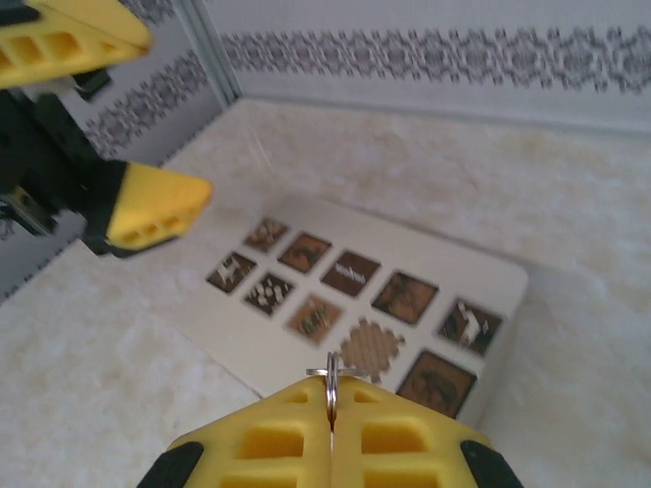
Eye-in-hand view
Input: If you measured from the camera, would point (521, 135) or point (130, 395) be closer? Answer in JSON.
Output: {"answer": "point (130, 395)"}
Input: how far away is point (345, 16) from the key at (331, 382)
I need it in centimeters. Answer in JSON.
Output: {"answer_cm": 63.6}
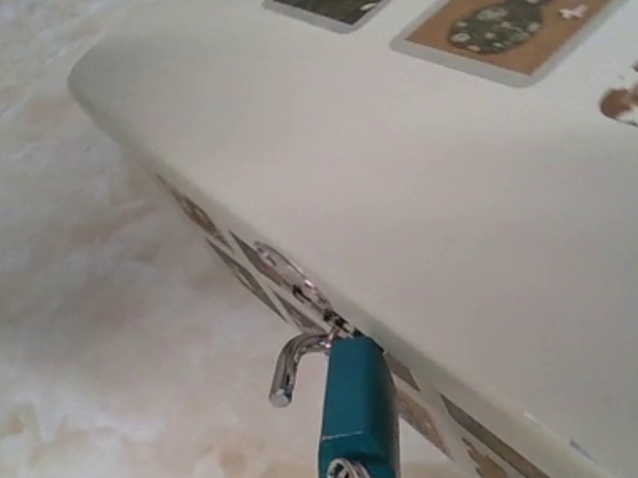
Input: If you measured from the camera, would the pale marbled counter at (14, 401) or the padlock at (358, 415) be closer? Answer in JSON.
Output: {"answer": "padlock"}
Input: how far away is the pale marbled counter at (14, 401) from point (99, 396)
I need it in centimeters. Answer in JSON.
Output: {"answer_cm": 4.0}
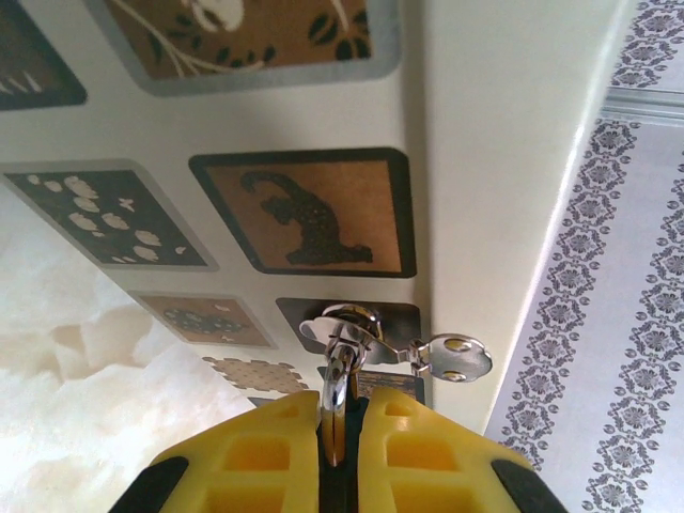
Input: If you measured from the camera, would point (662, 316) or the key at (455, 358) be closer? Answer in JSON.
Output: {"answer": "key at (455, 358)"}
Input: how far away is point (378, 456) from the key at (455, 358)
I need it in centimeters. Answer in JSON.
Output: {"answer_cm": 2.3}
